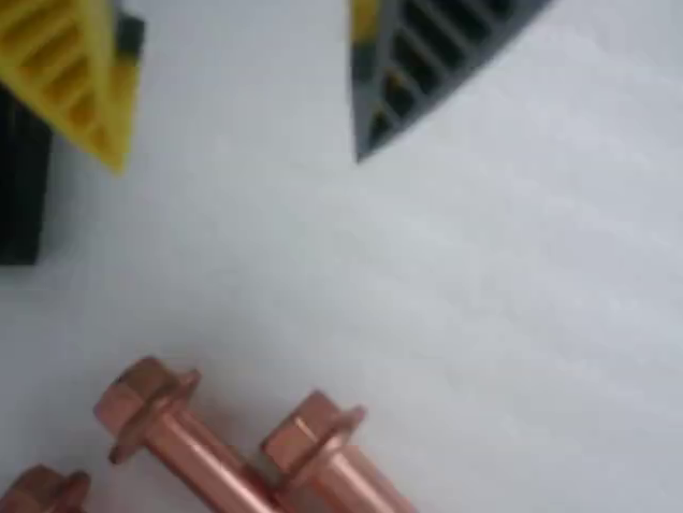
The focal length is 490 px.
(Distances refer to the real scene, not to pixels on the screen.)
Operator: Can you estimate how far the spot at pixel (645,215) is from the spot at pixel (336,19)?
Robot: About 14.5cm, straight-line.
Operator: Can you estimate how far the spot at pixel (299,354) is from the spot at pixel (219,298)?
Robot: About 3.8cm, straight-line.
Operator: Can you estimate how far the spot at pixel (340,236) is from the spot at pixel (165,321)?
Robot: About 7.5cm, straight-line.
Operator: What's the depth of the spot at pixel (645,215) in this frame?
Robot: Roughly 20.0cm.
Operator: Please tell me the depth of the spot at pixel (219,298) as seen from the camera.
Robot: Approximately 18.8cm.
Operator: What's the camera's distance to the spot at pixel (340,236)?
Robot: 19.1cm.
